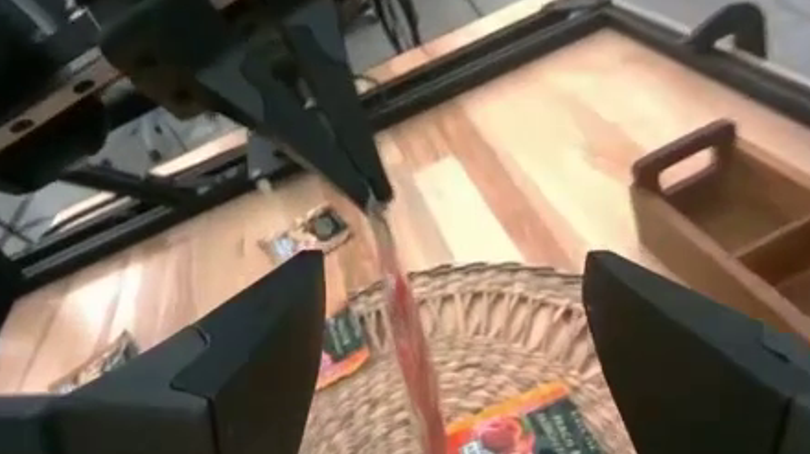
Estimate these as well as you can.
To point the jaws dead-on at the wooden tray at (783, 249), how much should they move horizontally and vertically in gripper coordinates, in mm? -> right by 190mm and down by 94mm
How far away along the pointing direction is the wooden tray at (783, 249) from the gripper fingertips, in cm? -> approximately 17.8cm
